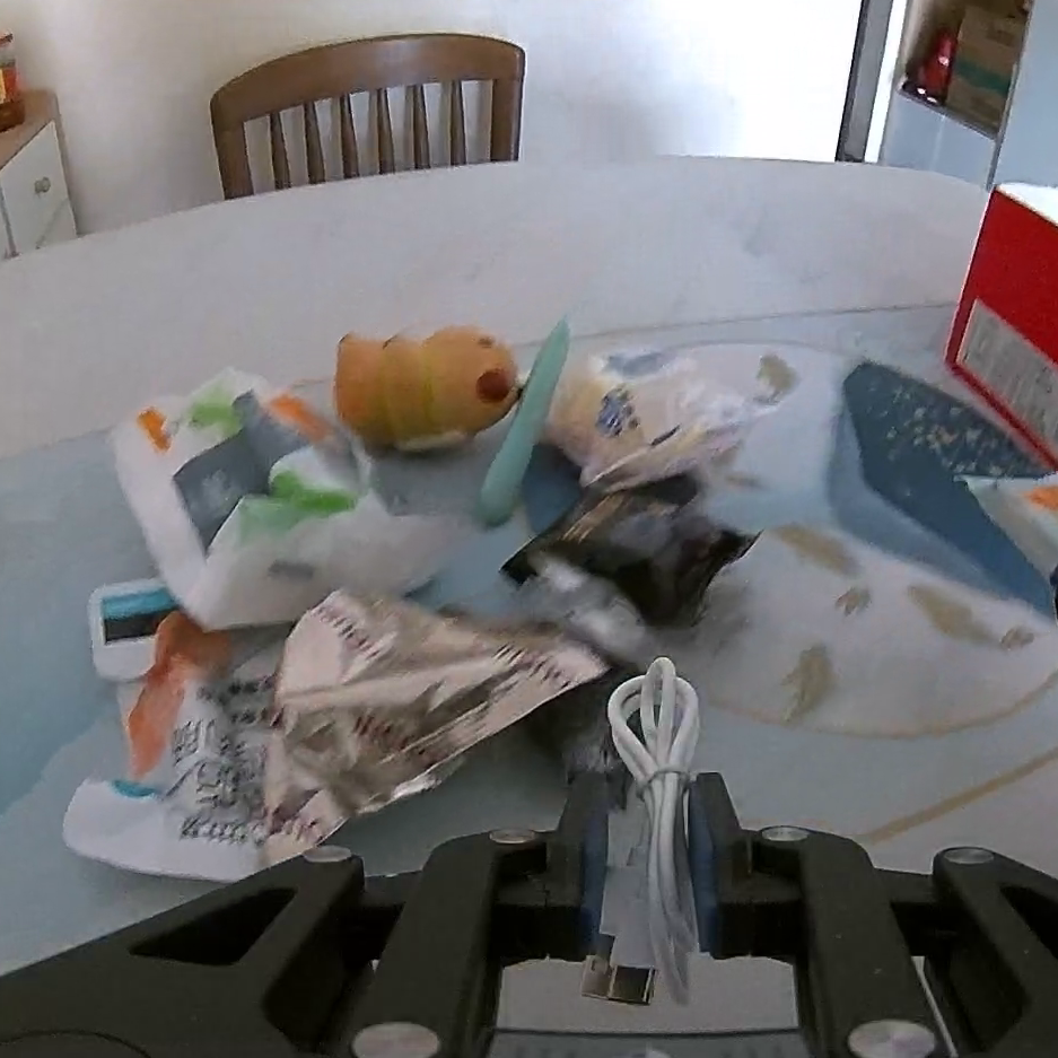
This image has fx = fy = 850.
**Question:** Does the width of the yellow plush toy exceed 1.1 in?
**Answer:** Yes.

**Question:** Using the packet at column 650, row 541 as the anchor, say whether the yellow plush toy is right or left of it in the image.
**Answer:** Left.

